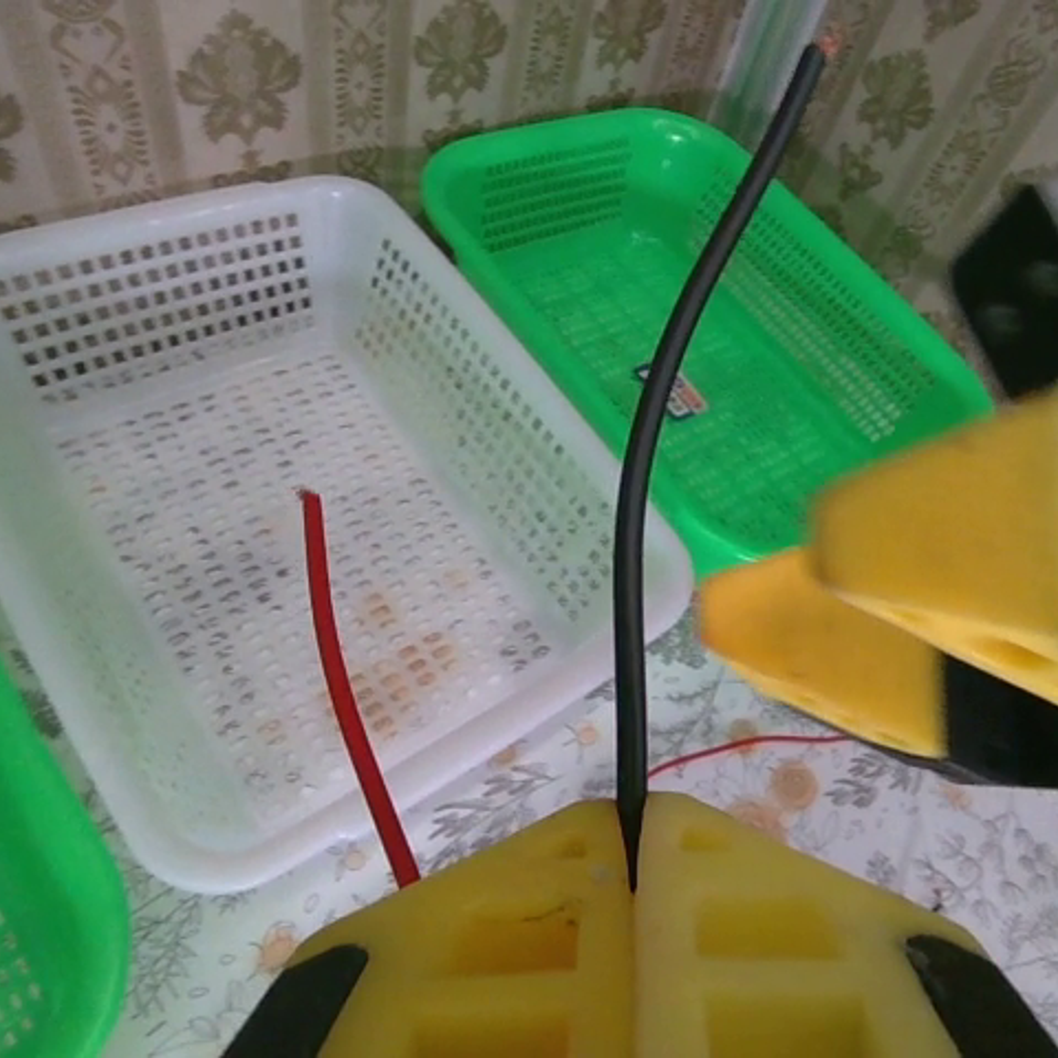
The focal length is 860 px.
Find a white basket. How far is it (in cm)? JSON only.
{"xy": [135, 375], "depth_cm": 50.4}
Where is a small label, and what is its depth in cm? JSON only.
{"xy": [693, 402], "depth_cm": 62.6}
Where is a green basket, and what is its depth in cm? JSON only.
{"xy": [576, 221], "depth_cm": 67.9}
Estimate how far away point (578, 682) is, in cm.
37.3
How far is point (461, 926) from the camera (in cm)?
7.1
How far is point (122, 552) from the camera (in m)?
0.457
